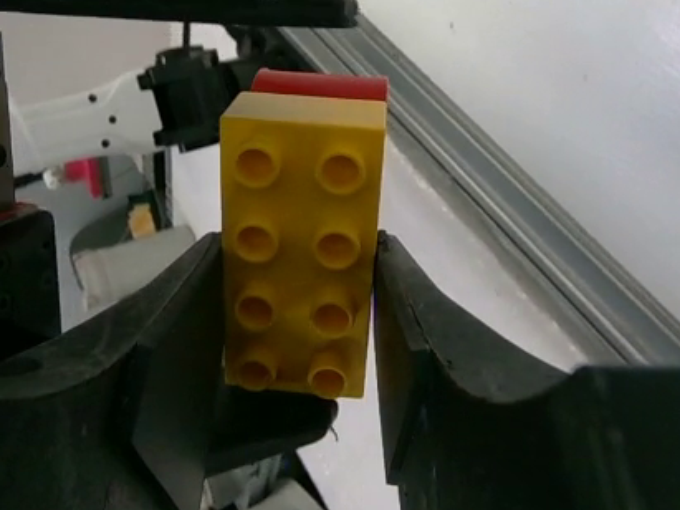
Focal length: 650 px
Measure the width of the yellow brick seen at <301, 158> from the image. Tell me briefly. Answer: I'd estimate 3.0 cm.
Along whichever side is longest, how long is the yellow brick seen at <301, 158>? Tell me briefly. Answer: I'd guess 6.4 cm.
